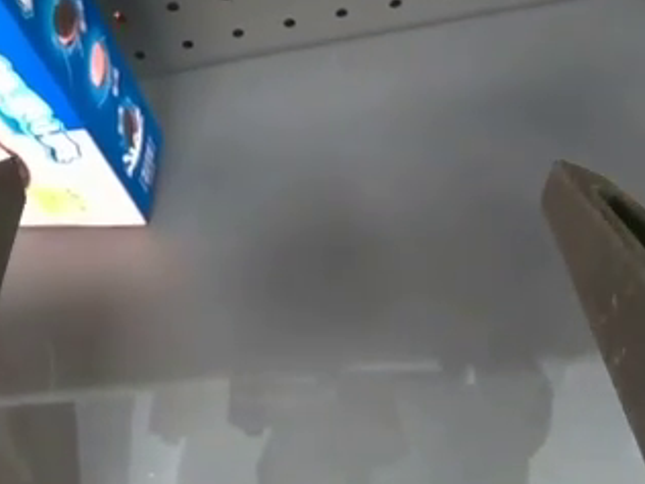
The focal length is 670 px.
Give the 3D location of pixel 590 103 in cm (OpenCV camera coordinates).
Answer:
(11.2, -5.9, 29.6)

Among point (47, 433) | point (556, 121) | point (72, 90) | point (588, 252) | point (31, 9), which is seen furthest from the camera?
point (556, 121)

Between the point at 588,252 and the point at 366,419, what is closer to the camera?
the point at 588,252

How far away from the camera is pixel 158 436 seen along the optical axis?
24.5 centimetres

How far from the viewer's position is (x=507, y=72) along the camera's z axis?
0.31 metres

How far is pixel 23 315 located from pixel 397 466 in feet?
0.53

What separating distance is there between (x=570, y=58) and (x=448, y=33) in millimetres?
54

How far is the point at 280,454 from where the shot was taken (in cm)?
23.9

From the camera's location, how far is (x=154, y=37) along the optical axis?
1.022ft

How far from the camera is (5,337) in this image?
0.882ft

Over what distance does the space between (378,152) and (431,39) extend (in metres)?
0.07

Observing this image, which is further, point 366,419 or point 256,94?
point 256,94

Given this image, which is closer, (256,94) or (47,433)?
(47,433)

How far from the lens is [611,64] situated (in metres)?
0.30

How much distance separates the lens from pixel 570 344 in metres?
0.25

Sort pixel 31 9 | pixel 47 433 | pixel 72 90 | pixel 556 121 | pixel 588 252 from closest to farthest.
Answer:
pixel 588 252, pixel 31 9, pixel 72 90, pixel 47 433, pixel 556 121

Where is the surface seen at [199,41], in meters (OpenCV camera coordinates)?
(-0.059, -0.097, 0.318)

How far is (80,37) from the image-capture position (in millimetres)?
222

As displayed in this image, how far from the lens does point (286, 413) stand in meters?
0.24

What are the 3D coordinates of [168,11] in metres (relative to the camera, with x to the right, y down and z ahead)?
(-0.070, -0.107, 0.300)

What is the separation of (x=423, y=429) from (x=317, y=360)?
4.4 cm

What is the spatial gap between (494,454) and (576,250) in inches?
5.13

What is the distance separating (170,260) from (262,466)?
0.09 metres
